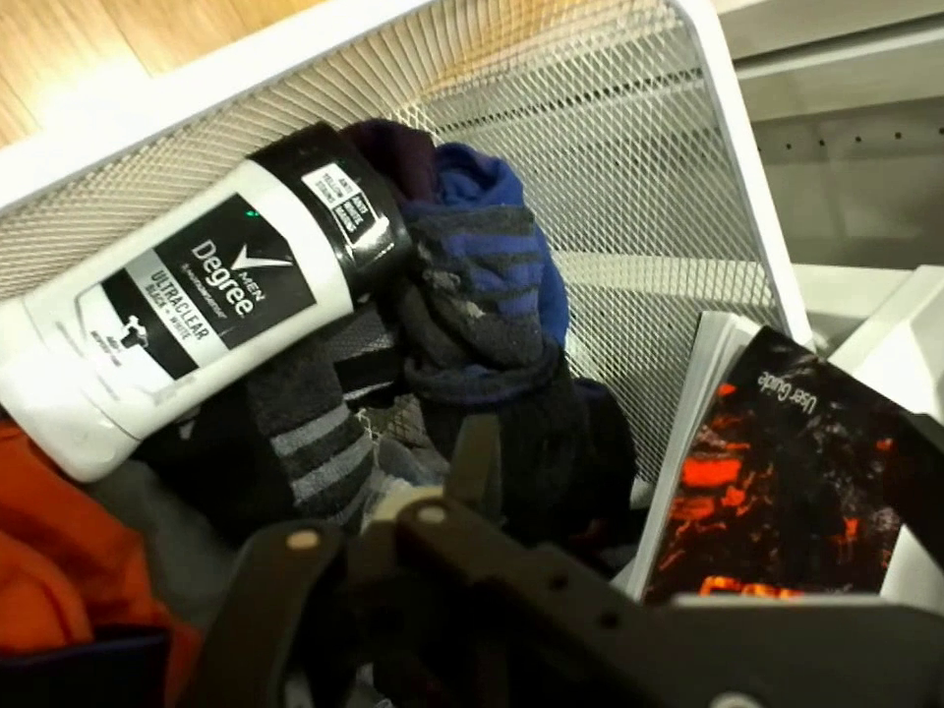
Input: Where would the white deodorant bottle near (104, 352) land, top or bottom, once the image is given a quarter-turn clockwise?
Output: top
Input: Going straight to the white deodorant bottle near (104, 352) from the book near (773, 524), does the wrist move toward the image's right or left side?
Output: left
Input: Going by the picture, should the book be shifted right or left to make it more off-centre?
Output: right
